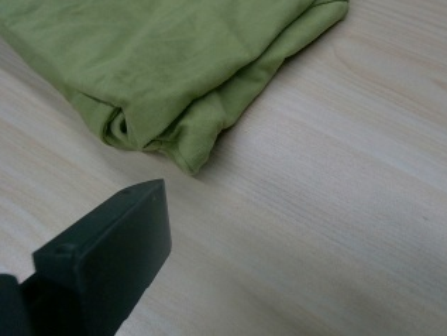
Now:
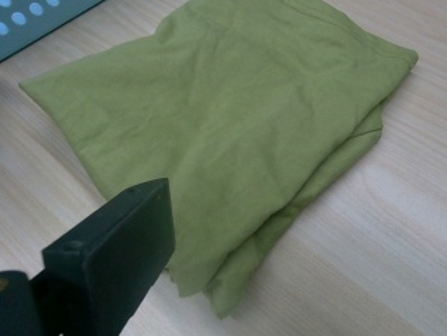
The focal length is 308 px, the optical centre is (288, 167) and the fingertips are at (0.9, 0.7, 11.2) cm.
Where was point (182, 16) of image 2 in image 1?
out of view
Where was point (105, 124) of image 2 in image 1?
[39, 1]
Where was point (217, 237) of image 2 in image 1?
[177, 80]
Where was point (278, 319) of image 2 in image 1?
[257, 180]
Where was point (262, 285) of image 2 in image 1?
[237, 152]
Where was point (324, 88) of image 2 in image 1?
out of view
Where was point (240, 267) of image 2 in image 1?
[207, 116]
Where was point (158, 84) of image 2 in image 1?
out of view
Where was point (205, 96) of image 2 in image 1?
out of view
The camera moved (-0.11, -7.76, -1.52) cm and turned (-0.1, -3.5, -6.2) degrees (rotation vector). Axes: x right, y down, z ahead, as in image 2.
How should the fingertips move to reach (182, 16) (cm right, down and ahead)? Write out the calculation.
Match in image 1: out of view, so can't triangulate
Depth ≈ 25.7 cm
Right of the camera ≈ -8.9 cm
Down from the camera ≈ -12.8 cm
From the fingertips = (right, down, depth) - fingertips = (-8.9, -12.8, 25.7) - (0.9, 0.7, 11.2) = (-9.8, -13.5, 14.5) cm
Would the fingertips close on that exact spot? no
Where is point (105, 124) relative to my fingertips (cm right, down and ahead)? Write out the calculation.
Match in image 1: (39, 1)
Lens distortion: small
With the camera's turn undone = (39, 1) rotated by (0.1, 3.5, 6.2) degrees = (87, -16)
Parallax in y = -16 - 124 = -140 px
Pixels from centre = -16 - 167 = -183 px
Depth = (focal length · move down - pixels from centre · move ahead) / parallax = (308 · (-7.76) - (-183) · (-1.52)) / (-140) = (-2390.08 - 278.16) / (-140) = -2668.24 / (-140) = 19.1 cm
Right of the camera ≈ -11.5 cm
Down from the camera ≈ -2.7 cm
From the fingertips = (right, down, depth) - fingertips = (-11.5, -2.7, 19.1) - (0.9, 0.7, 11.2) = (-12.4, -3.4, 7.9) cm
Would the fingertips close on that exact spot? no
